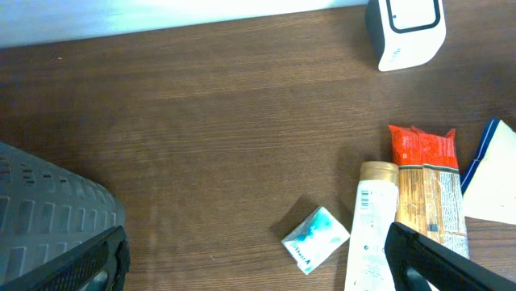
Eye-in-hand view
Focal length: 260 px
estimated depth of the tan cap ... 347 mm
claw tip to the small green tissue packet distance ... 266 mm
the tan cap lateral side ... right
